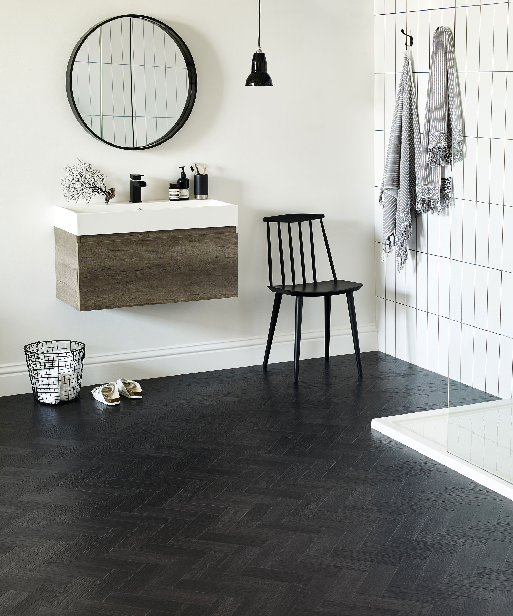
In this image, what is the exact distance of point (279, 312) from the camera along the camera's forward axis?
482cm

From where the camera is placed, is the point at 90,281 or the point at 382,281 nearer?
the point at 90,281

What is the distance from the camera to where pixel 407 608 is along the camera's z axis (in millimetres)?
2137

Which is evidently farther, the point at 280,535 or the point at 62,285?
the point at 62,285

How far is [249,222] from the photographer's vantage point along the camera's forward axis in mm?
4645

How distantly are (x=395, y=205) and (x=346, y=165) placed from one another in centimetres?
50

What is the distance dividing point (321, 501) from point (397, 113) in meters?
2.58

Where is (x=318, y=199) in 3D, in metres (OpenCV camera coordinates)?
(0.41, -0.72, 4.80)

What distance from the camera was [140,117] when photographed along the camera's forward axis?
421cm

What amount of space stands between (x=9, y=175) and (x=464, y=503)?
2904 mm

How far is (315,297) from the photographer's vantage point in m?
4.71

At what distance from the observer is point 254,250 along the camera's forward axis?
4.69 m

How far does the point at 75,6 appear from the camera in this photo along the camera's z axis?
13.2 feet

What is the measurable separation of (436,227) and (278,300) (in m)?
1.06

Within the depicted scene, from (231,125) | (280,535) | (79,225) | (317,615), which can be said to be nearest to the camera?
(317,615)

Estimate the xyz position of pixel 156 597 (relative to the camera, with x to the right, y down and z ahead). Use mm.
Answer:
(-306, 882, 2207)

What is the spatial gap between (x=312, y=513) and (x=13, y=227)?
2405 millimetres

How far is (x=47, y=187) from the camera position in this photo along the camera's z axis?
4.12 meters

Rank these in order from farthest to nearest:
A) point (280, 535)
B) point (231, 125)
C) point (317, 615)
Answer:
point (231, 125) → point (280, 535) → point (317, 615)

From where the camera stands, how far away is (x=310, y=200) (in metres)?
4.78

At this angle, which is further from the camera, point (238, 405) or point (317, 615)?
point (238, 405)

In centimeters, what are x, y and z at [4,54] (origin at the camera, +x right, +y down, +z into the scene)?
(-135, -136, 389)

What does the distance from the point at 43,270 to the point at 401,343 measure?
2335 mm
